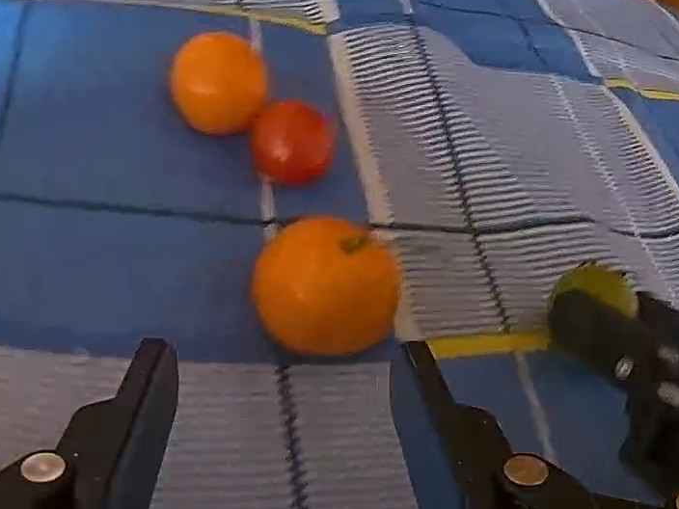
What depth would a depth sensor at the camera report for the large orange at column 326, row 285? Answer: 5.9 inches
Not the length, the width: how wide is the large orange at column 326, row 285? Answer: 1.6 inches
